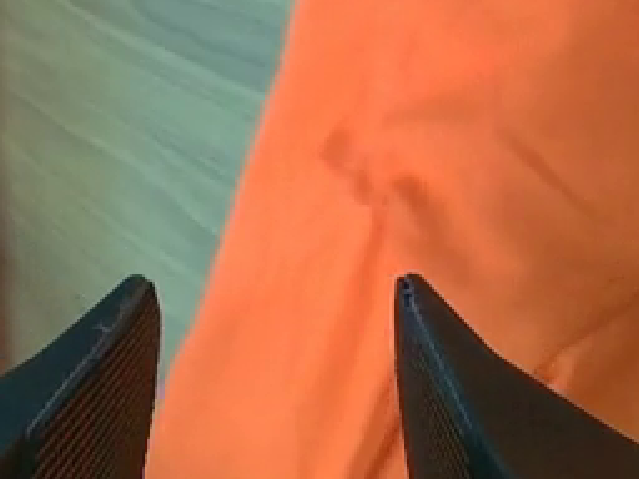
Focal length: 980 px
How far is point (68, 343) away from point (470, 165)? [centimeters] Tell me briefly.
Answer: The distance from point (68, 343) to point (470, 165) is 12.9 cm.
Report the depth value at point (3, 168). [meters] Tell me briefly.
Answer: Point (3, 168) sits 0.507 m from the camera.
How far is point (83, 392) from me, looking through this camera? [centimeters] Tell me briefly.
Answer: Point (83, 392) has a depth from the camera of 10.1 cm.
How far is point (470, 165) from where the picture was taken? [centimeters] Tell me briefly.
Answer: In camera coordinates, point (470, 165) has a depth of 22.2 cm.
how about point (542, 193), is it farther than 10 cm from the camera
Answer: Yes
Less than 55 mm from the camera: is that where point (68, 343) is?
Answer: No
